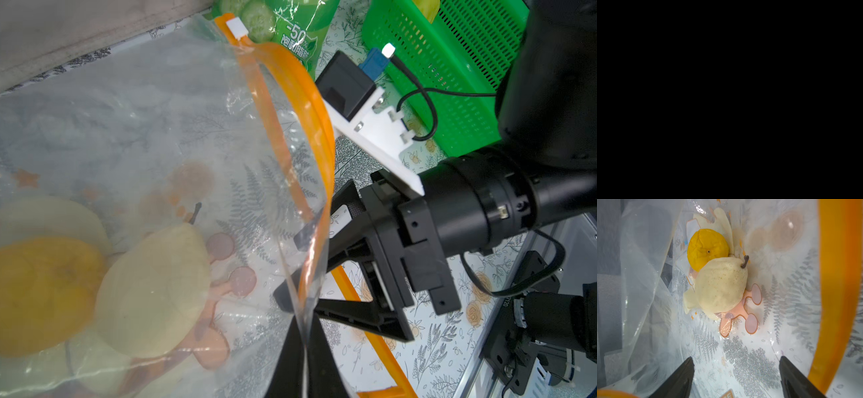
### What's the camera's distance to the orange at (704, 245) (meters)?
Roughly 0.180 m from the viewpoint.

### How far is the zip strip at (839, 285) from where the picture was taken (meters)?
The zip strip at (839, 285) sits about 0.086 m away.

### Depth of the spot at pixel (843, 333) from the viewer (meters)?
It's about 0.084 m away.

